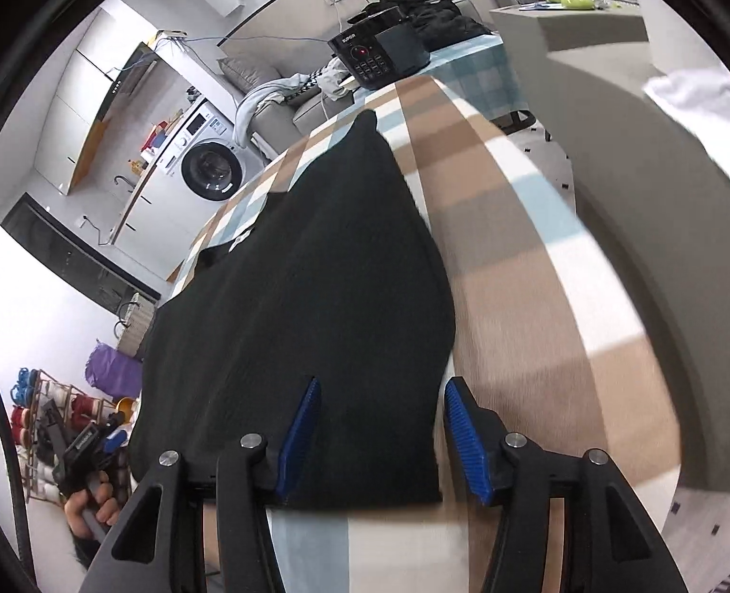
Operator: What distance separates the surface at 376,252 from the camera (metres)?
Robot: approx. 0.203 metres
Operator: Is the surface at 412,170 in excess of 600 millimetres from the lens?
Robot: no
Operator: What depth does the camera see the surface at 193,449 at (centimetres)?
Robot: approx. 21.9 centimetres
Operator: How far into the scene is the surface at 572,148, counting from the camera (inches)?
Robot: approx. 9.0 inches
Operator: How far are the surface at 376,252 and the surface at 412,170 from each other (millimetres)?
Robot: approx. 112 millimetres
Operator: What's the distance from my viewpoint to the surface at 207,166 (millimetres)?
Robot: approx. 1925 millimetres
